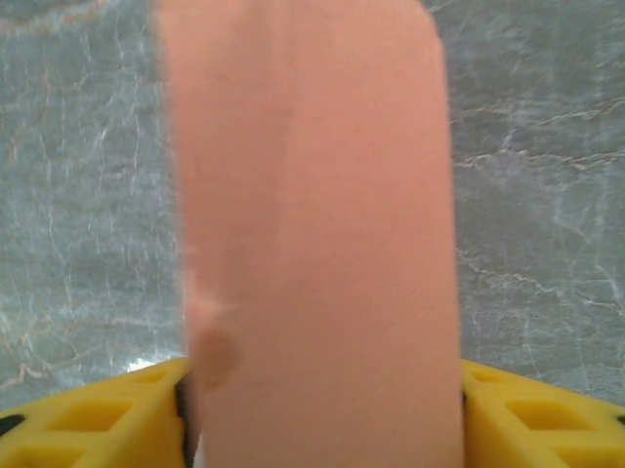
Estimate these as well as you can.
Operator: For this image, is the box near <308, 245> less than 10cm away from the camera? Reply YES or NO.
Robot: YES.
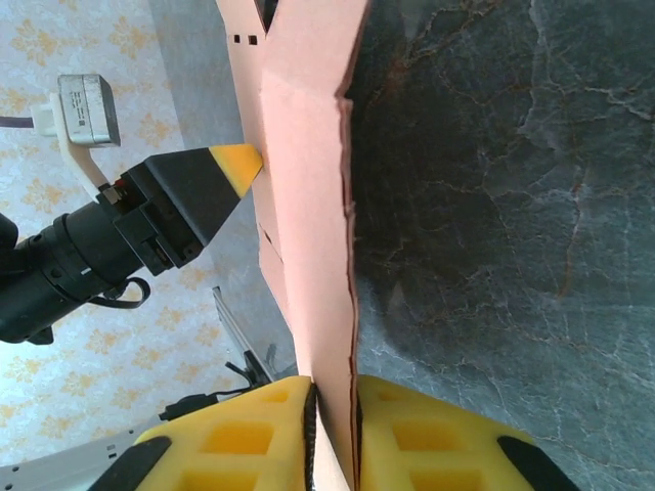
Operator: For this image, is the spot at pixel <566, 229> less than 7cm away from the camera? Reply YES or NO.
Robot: NO.
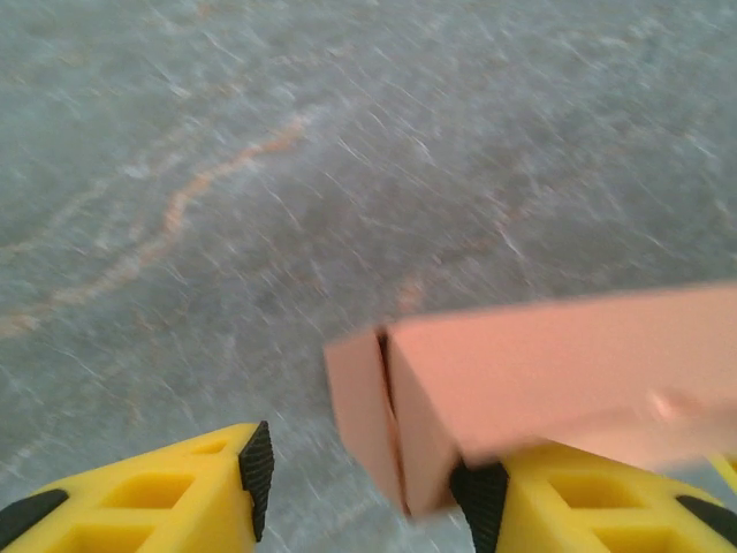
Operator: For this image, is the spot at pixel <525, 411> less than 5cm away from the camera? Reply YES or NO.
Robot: NO.
